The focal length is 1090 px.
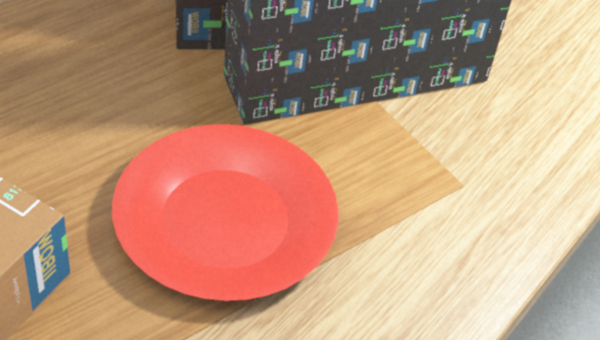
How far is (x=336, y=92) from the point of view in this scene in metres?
0.877

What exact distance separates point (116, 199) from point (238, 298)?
12.2 centimetres

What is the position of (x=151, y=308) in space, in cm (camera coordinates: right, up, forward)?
(-10.3, -9.5, 74.8)

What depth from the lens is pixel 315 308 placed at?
76.2cm

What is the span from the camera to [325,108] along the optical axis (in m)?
0.888

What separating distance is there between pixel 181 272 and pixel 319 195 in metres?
0.123

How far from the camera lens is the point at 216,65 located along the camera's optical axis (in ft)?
3.000

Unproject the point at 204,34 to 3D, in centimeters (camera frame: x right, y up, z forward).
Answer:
(-8.0, 11.4, 91.3)

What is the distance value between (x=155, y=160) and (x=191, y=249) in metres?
0.082

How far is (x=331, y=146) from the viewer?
0.864 m

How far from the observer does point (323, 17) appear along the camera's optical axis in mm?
809

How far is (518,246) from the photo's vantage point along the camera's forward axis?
81.6cm

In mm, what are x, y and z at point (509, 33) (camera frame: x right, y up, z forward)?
(188, 122, 977)

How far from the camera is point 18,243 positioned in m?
0.690

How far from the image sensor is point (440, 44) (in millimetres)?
875
